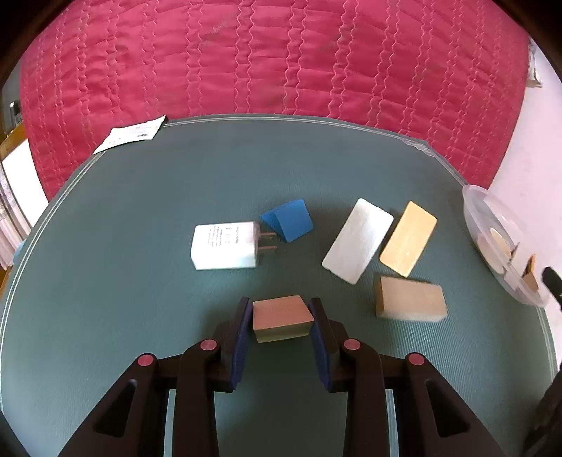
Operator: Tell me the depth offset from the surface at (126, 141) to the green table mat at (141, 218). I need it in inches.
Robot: About -4.5 inches
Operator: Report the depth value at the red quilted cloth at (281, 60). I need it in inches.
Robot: About 12.2 inches
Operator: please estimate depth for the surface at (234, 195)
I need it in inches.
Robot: About 8.1 inches
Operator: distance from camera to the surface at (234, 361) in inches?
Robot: About 2.7 inches
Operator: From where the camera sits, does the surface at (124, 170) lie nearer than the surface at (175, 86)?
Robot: Yes
